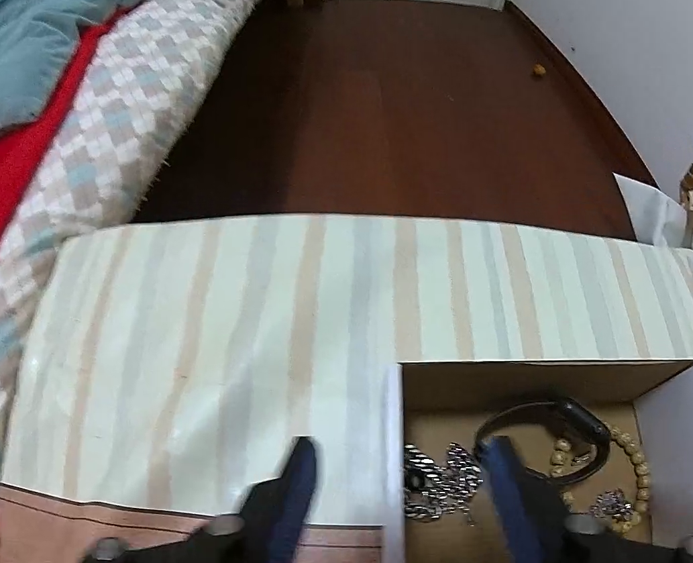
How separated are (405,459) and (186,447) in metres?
0.125

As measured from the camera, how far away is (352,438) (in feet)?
0.713

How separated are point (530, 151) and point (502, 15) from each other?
4.122 feet

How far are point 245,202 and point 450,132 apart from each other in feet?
1.925

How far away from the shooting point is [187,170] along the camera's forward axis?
1.007m

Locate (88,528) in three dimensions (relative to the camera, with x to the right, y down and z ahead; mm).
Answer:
(-160, 135, 176)

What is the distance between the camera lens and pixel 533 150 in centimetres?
105.6

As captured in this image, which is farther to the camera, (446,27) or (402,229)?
(446,27)

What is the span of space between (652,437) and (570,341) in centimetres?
8.7

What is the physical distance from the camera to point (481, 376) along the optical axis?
178mm

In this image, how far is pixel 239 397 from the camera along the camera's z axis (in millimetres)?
226

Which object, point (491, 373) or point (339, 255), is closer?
point (491, 373)

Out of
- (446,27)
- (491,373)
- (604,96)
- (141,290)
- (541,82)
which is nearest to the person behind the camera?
(491,373)

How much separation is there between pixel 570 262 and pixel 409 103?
1.022 m

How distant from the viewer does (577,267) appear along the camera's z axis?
0.281 metres

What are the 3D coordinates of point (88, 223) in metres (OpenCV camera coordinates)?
(-0.241, -0.061, 0.327)

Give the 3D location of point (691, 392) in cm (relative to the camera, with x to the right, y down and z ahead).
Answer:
(19.0, 5.6, 16.3)

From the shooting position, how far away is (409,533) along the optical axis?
186 mm

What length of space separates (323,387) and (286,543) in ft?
0.515

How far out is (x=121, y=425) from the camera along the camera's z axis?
22.1 centimetres

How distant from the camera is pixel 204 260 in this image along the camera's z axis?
287 millimetres

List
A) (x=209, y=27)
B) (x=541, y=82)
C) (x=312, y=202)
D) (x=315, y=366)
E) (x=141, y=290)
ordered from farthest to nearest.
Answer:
1. (x=541, y=82)
2. (x=312, y=202)
3. (x=209, y=27)
4. (x=141, y=290)
5. (x=315, y=366)
